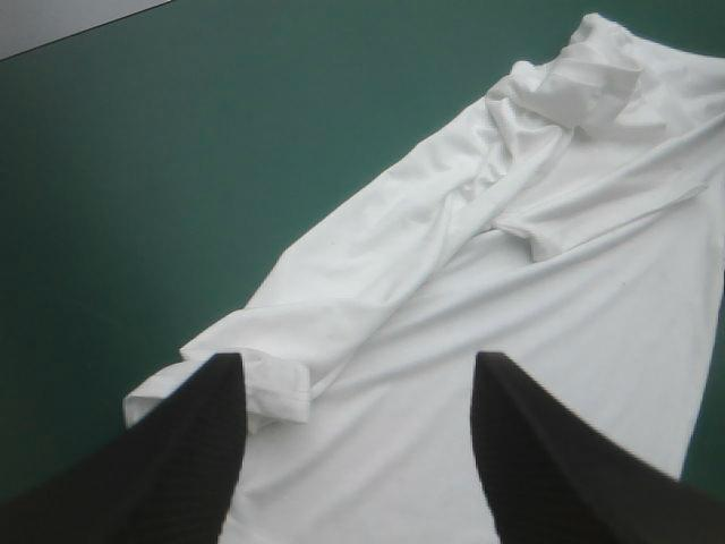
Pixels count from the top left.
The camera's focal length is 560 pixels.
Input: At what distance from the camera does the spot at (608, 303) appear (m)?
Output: Approximately 0.478 m
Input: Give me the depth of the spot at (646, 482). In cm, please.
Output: Approximately 7.2 cm
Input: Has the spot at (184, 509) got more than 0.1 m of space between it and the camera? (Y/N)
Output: N
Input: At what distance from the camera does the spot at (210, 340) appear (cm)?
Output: Approximately 41.9 cm
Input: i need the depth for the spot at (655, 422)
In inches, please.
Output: Approximately 17.5 in
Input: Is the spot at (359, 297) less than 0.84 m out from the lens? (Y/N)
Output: Y
